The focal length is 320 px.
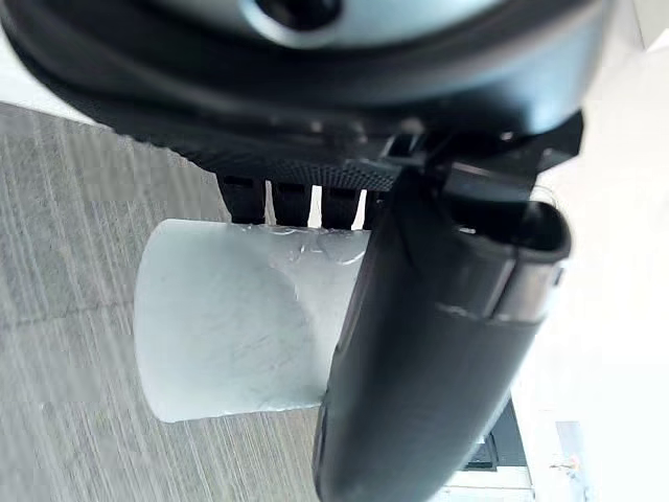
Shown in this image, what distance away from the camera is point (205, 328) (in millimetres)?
95

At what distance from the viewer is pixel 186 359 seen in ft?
0.308

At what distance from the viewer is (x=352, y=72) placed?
4.3 cm

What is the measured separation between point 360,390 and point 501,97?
5.6cm

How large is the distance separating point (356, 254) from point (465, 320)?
63mm

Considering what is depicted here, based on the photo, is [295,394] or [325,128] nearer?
[325,128]

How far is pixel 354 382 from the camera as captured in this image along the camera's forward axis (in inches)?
2.54

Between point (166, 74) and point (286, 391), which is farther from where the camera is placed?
point (286, 391)

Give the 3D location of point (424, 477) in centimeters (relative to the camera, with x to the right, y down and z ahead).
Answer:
(1.6, 4.5, 6.7)

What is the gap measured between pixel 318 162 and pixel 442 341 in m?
0.039

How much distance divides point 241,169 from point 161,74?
48 millimetres

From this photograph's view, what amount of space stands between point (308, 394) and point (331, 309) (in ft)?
0.088

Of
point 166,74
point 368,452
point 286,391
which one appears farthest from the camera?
point 286,391

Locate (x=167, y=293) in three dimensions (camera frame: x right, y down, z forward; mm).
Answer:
(-54, 9, 96)

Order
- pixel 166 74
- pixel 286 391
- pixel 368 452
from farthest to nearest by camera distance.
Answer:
pixel 286 391, pixel 368 452, pixel 166 74

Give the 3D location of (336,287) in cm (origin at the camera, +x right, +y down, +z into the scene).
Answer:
(-0.4, 0.8, 10.3)

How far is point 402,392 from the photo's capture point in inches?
2.32

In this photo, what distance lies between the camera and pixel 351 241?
11.6 centimetres

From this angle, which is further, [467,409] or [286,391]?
[286,391]

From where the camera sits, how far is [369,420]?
6.4 cm

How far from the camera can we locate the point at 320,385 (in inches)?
3.81

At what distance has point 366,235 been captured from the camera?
123mm
